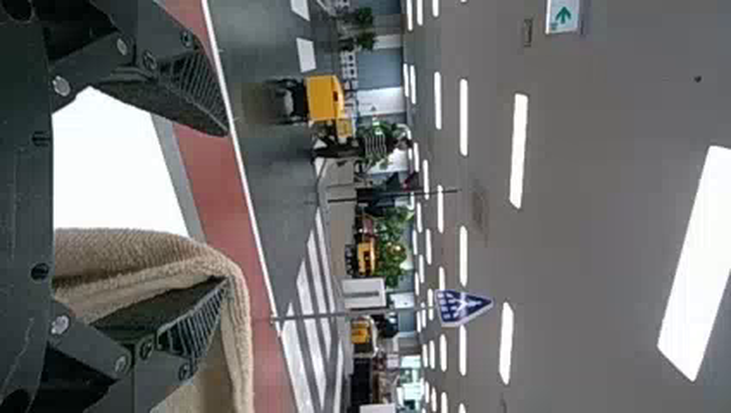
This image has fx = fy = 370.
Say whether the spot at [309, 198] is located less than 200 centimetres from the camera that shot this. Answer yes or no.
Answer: No.
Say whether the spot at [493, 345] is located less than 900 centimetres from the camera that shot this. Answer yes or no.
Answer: Yes.
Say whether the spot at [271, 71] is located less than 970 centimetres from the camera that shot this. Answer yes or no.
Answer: Yes.
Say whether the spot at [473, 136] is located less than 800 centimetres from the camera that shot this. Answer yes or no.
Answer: Yes.
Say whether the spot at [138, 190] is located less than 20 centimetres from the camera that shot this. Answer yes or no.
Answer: No.
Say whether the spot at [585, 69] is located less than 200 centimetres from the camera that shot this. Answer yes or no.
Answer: No.
